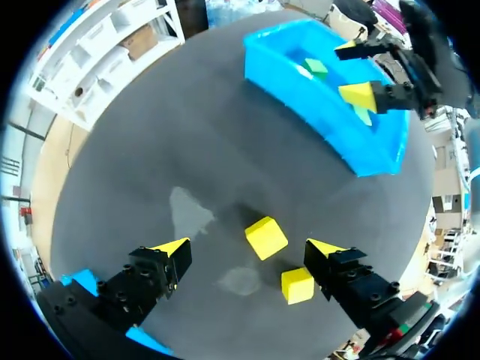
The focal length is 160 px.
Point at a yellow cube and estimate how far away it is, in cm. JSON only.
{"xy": [265, 236], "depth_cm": 14.0}
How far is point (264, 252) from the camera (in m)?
0.138
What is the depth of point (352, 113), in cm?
11.7
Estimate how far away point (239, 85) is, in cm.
19.2
